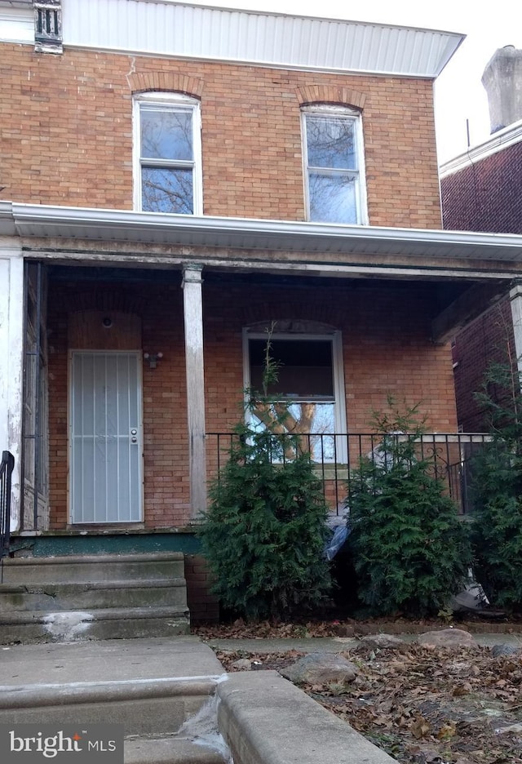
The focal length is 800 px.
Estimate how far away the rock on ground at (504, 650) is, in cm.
507.0
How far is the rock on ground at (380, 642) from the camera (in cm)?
520.7
